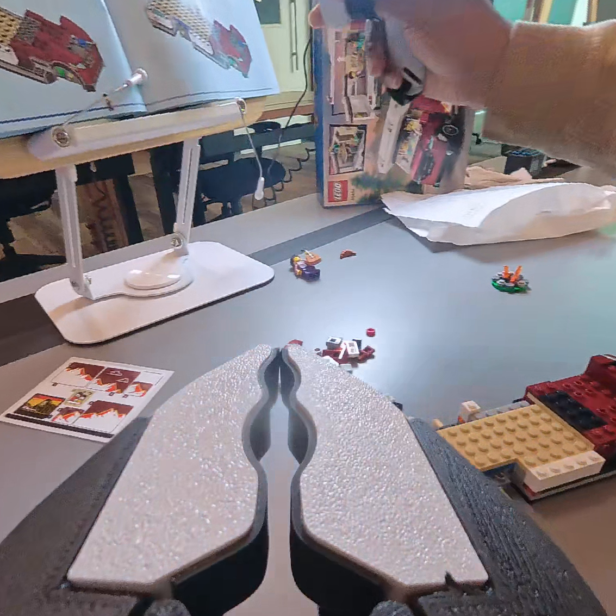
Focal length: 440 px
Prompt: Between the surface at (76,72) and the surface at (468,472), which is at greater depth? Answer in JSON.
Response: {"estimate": "surface at (76,72)"}

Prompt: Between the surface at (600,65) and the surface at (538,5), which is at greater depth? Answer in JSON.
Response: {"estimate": "surface at (538,5)"}

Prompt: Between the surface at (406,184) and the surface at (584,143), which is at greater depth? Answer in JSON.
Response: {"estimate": "surface at (406,184)"}

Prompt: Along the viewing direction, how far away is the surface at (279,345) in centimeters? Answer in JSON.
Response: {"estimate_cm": 36.8}

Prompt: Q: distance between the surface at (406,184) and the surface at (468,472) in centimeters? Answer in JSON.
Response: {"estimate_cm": 68.3}

